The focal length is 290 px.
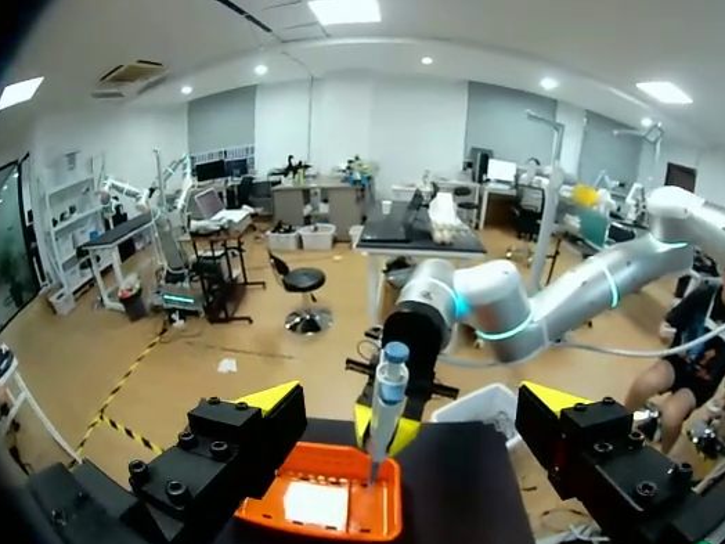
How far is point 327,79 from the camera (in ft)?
13.067

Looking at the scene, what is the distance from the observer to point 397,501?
34.2 cm

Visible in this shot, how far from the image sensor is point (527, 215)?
313.6cm

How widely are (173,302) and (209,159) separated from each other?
157.41 inches

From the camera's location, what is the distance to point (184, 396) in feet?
4.805

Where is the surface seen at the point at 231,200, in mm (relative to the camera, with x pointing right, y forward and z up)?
(-2286, 4621, 1224)

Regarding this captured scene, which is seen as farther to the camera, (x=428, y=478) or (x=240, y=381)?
(x=240, y=381)

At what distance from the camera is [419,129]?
4.371m

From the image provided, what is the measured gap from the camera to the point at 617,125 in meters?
3.585

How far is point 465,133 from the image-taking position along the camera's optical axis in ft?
14.279

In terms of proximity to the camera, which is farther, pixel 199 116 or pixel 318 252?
pixel 199 116

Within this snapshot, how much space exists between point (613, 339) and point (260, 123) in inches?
232.67

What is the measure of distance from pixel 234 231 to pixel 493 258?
2.874m

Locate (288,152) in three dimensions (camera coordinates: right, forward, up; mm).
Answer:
(-1368, 4822, 2091)

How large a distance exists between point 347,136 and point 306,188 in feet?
4.751

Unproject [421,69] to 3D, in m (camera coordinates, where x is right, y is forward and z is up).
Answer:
(0.764, 3.651, 3.094)

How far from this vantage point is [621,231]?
7.117 feet

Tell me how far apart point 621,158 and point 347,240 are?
18.411 feet

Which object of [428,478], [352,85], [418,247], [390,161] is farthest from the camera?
[390,161]

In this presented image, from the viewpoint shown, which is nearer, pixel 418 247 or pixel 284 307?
pixel 418 247

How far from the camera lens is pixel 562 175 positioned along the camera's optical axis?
59.26 inches

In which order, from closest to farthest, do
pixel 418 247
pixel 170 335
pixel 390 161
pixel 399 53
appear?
pixel 418 247
pixel 170 335
pixel 399 53
pixel 390 161

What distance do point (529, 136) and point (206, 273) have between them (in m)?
5.265
